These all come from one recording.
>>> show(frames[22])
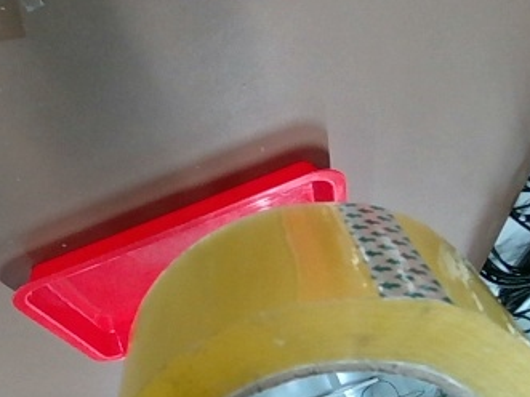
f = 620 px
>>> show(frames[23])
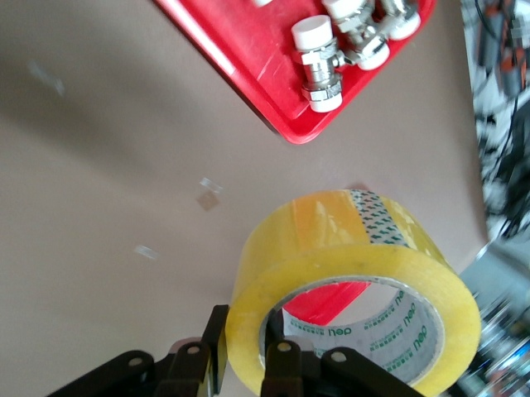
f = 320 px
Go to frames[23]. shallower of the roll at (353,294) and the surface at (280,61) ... The surface at (280,61).
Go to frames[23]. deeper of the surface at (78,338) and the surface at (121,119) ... The surface at (78,338).
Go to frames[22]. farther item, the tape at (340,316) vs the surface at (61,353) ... The surface at (61,353).
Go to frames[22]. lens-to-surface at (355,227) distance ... 15 centimeters.
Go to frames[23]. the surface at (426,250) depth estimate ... 12 centimeters.
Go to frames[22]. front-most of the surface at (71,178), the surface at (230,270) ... The surface at (230,270).
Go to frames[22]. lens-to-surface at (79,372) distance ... 80 centimeters.
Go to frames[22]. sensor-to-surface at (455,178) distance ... 71 centimeters.
